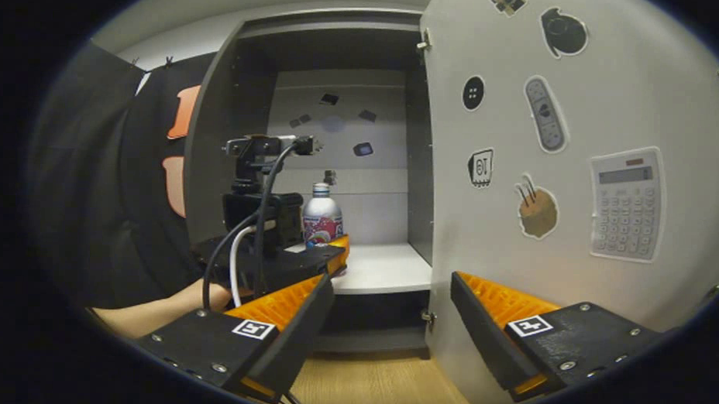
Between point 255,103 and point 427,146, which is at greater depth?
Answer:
point 255,103
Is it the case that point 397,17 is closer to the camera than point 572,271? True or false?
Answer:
false
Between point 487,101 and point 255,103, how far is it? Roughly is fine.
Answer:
roughly 21in
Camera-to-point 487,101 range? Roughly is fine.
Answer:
roughly 7in
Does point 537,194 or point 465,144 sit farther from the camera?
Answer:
point 465,144
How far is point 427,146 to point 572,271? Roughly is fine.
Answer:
roughly 15in
